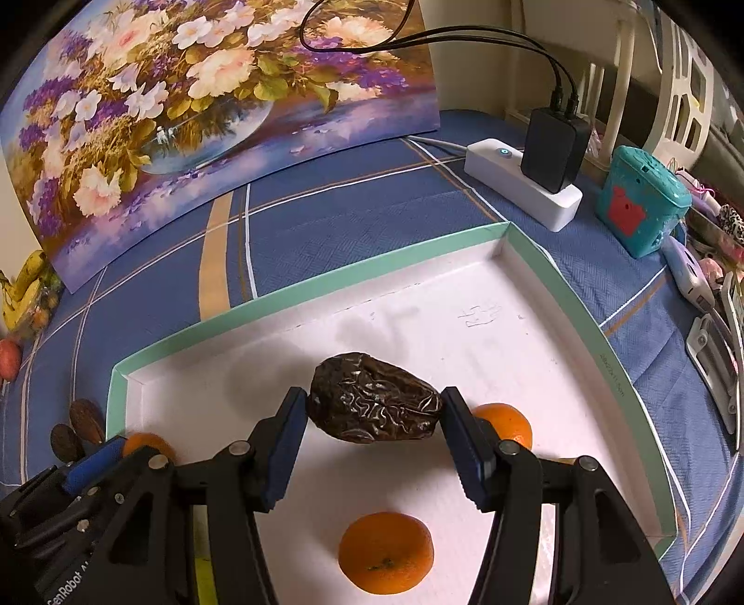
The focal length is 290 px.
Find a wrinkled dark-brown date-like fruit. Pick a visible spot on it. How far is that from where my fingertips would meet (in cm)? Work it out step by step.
Where the fingertips would meet: at (373, 398), depth ≈ 12.9 cm
Wrinkled dark-brown date-like fruit: at (362, 399), depth ≈ 10.4 cm
Ahead = object depth − fingertip depth = 10.4 − 12.9 = -2.5 cm
Right of the fingertips ≈ -0.4 cm
Down from the fingertips ≈ -0.7 cm
Straight-line distance = √(ahead² + right² + down²) = √((-2.5)² + (-0.4)² + (-0.7)²) = 2.6 cm
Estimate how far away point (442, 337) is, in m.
0.158
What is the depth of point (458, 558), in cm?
9.5
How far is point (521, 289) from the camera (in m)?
0.167
